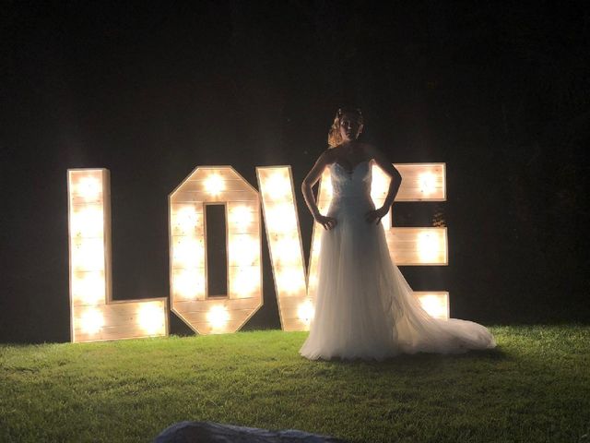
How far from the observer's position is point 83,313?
7.23 meters

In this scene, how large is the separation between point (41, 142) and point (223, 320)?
176 inches

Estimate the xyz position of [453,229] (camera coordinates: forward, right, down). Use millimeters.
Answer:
(9750, 2375, 118)

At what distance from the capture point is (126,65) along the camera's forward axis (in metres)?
10.5

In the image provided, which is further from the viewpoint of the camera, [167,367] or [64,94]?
[64,94]

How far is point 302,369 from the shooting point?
571cm

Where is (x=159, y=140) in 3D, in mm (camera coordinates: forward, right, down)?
(10242, -2131, -1273)

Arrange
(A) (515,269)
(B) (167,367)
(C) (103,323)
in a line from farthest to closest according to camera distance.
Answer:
(A) (515,269) → (C) (103,323) → (B) (167,367)

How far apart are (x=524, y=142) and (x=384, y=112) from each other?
2.23 meters

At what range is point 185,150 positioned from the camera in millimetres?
10273

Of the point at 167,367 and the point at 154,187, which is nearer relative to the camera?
the point at 167,367

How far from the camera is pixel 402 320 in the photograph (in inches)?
251

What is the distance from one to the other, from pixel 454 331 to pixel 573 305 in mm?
3373

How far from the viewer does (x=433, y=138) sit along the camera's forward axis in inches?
401

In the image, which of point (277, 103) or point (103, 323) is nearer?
point (103, 323)

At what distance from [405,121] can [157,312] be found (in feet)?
16.8

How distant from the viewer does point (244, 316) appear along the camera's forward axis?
7578mm

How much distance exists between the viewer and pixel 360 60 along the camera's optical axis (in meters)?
10.7

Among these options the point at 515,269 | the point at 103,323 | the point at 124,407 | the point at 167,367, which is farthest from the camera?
the point at 515,269

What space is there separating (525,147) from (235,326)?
17.3ft

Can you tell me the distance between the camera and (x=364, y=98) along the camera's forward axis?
34.7 feet

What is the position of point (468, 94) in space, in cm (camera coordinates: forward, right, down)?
(1059, 283, -207)

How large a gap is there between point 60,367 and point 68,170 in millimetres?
2375
